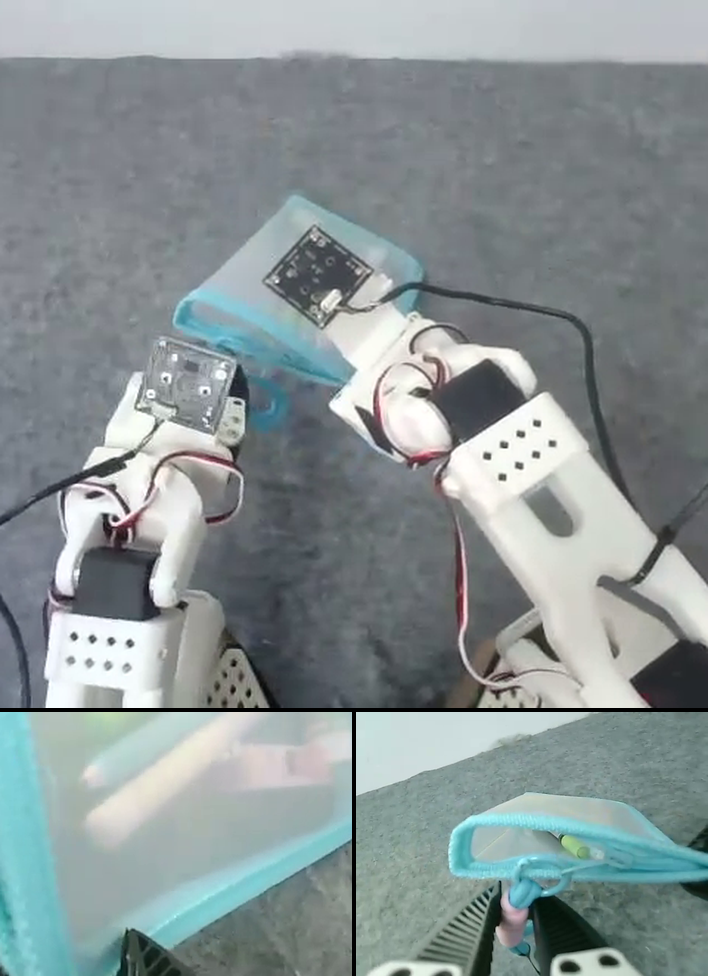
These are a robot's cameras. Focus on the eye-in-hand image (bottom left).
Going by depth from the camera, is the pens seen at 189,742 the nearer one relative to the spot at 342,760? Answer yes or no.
Yes.
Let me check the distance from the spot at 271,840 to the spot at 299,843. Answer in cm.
1.6 centimeters.
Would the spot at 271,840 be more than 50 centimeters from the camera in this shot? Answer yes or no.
No.
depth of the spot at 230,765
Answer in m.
0.203 meters.
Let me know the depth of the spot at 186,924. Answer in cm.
19.0 centimeters.
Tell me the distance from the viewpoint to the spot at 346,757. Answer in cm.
23.4 centimeters.
